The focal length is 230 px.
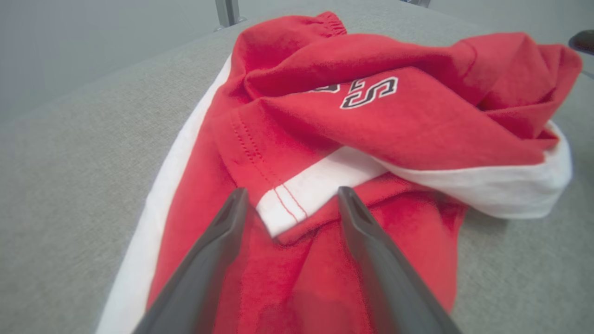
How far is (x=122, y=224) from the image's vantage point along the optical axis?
0.108m

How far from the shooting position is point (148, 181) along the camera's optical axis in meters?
0.122

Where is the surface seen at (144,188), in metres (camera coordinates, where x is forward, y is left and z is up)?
(0.120, 0.082, -0.006)

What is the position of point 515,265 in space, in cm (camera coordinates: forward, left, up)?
(12.3, -12.4, -5.0)

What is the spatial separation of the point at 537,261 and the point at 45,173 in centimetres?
29.2

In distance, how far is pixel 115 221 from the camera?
10.9 cm

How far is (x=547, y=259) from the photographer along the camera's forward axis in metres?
0.129

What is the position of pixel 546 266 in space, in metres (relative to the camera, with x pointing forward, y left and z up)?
(0.126, -0.149, -0.054)

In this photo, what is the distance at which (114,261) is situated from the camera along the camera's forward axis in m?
0.097

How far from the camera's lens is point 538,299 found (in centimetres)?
11.4

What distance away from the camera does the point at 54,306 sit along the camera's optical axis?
0.086 m

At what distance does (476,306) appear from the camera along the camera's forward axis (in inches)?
4.19

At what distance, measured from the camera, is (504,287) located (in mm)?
114
